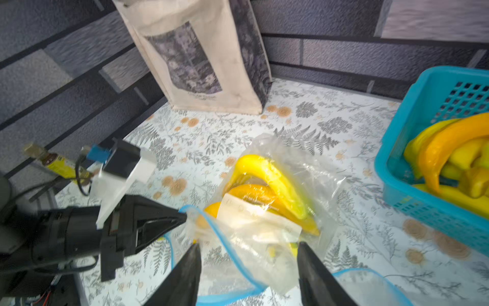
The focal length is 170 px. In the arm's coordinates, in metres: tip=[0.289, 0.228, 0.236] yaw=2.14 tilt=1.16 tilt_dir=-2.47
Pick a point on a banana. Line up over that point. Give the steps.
Banana: at (252, 165)
Going straight down, the gripper lands at: (280, 286)
Offset right in the image ≈ -0.024 m
Offset up in the image ≈ 0.157 m
Image right, in the arm's axes = (cos(yaw), sin(yaw)) = (cos(2.14), sin(2.14)) = (-0.539, 0.842)
Image up, in the arm's axes = (-sin(yaw), cos(yaw)) = (-0.842, -0.539)
Move = offset right × image right + offset up × image up = -0.024 × (-0.539, 0.842) + 0.157 × (-0.842, -0.539) = (-0.119, -0.105) m
Goal = tip + move = (0.289, 0.228) + (-0.119, -0.105) = (0.170, 0.123) m
Length of the move = √((-0.119)² + (-0.105)²) = 0.159 m
Lined up before moving (within 0.02 m)? 0.159 ≥ 0.02, so no
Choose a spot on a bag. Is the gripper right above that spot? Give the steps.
Bag: at (197, 39)
Going straight down, the gripper lands at: (280, 286)
Offset right in the image ≈ -0.115 m
Offset up in the image ≈ 0.394 m
Image right, in the arm's axes = (cos(yaw), sin(yaw)) = (cos(2.14), sin(2.14)) = (-0.539, 0.842)
Image up, in the arm's axes = (-sin(yaw), cos(yaw)) = (-0.842, -0.539)
Move = offset right × image right + offset up × image up = -0.115 × (-0.539, 0.842) + 0.394 × (-0.842, -0.539) = (-0.270, -0.309) m
Goal = tip + move = (0.289, 0.228) + (-0.270, -0.309) = (0.019, -0.081) m
Length of the move = √((-0.270)² + (-0.309)²) = 0.410 m
Lined up (within 0.02 m)? 0.410 ≥ 0.02, so no
